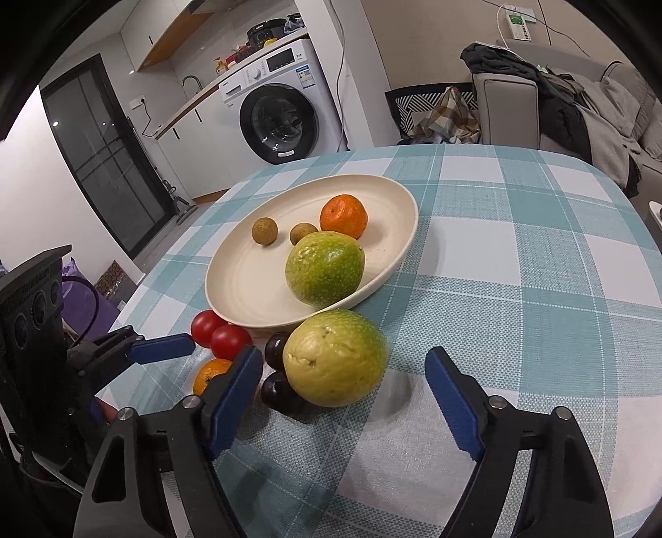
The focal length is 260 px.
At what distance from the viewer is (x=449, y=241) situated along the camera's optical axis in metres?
0.19

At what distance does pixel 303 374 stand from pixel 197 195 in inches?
97.54

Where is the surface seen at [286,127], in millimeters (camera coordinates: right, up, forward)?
(-341, 952, 1274)

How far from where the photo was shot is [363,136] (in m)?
1.04

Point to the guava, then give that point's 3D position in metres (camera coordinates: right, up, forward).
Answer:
(337, 358), at (-0.002, -0.029, 0.102)

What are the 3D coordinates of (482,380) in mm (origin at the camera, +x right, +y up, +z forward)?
(74, -49, 114)

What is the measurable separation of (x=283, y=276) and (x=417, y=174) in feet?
0.66

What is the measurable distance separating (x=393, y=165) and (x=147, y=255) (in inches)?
93.53

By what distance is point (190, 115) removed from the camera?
124.8 cm

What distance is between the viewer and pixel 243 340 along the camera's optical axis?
0.515ft

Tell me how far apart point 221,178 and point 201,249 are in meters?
1.74

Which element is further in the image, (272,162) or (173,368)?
(272,162)

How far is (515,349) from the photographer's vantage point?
0.12m

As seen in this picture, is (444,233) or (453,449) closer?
(453,449)

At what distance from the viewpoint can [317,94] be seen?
885 mm

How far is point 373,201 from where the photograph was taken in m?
0.24

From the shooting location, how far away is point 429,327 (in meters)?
0.15
